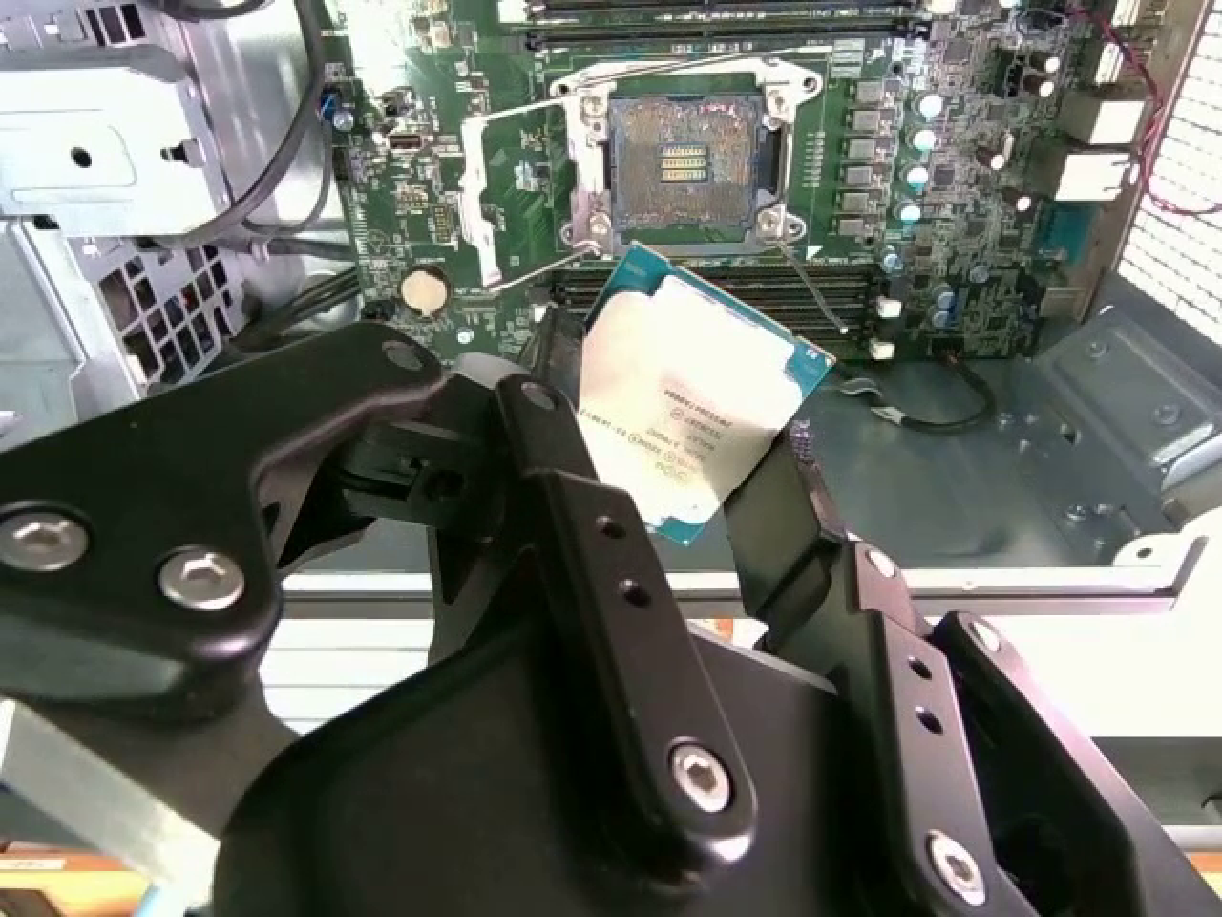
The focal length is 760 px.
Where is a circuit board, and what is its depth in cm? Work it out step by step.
Pixel: (520, 138)
Edges: (338, 179), (1098, 179)
Apparent size = 1098 − 338 = 760 px
Actual size ≈ 29.3 cm
Distance = focal length × actual size / apparent size = 760 × 29.3 / 760 = 29.3 cm
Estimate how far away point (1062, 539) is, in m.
0.24
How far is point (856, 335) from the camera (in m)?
0.34
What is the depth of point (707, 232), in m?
0.32
